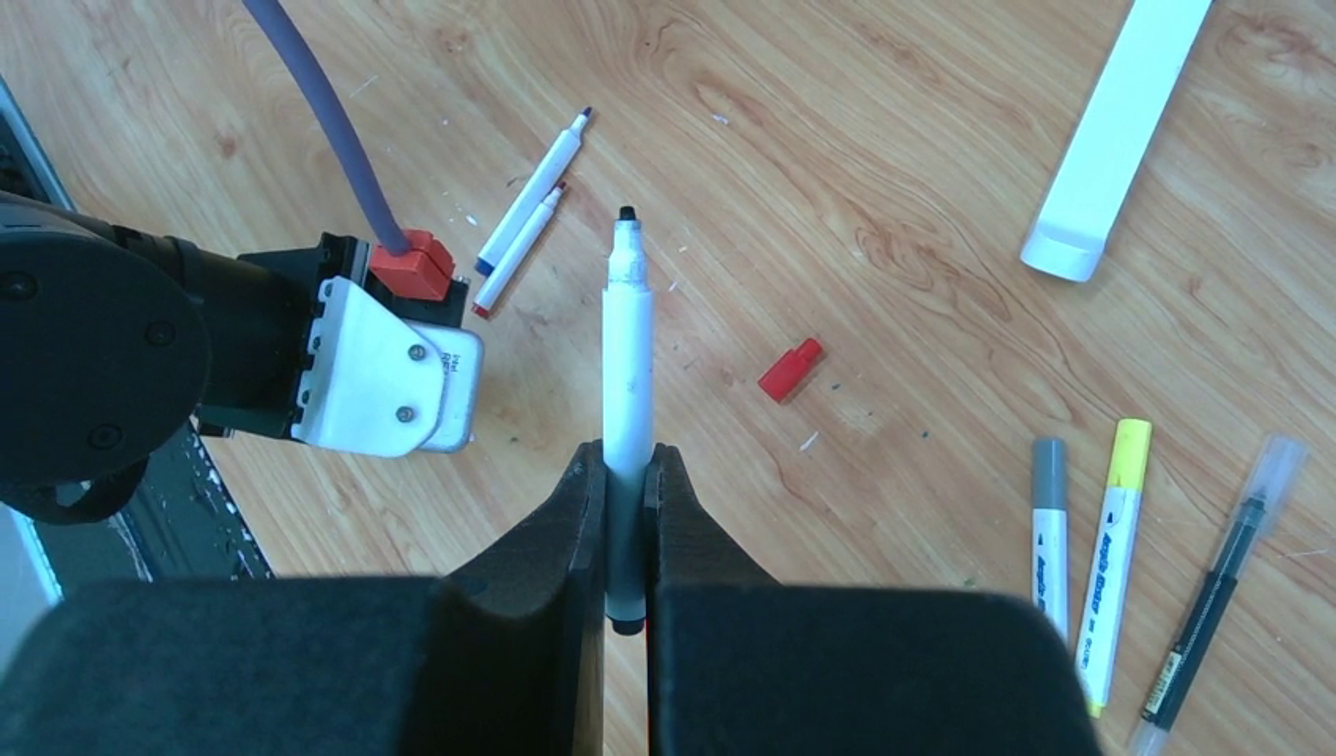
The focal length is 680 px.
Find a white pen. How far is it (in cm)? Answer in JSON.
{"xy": [563, 150], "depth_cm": 37.7}
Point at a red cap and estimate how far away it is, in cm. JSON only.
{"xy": [786, 374], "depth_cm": 32.0}
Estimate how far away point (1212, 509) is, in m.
0.28
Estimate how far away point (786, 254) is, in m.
0.34
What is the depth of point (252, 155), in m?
0.44
